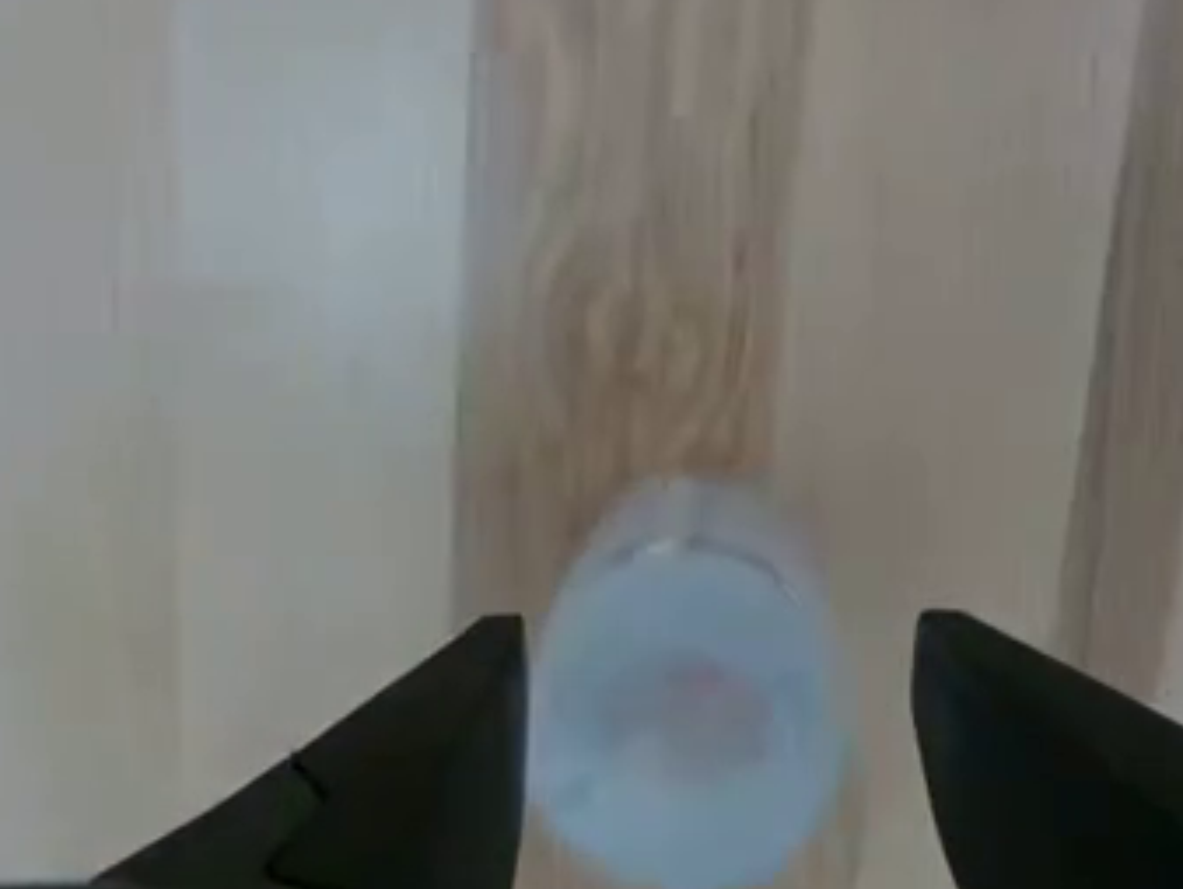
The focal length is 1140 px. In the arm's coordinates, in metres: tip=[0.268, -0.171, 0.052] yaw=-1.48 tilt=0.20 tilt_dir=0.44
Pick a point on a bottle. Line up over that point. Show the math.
Bottle: at (687, 719)
Going straight down, the gripper lands at: (719, 623)
Error right in the image ≈ -0.003 m
Error up in the image ≈ -0.010 m
Image right, in the arm's axes = (cos(yaw), sin(yaw)) = (cos(-1.48), sin(-1.48)) = (0.091, -0.996)
Image up, in the arm's axes = (-sin(yaw), cos(yaw)) = (0.996, 0.091)
Move = error right · image right + error up · image up = -0.003 · (0.091, -0.996) + (-0.010) · (0.996, 0.091) = (-0.010, 0.002) m
Target = tip + move = (0.268, -0.171) + (-0.010, 0.002) = (0.258, -0.169) m
Length of the move = √((-0.010)² + 0.002²) = 0.010 m
Lined up before moving (within 0.02 m)? 0.010 < 0.02, so yes
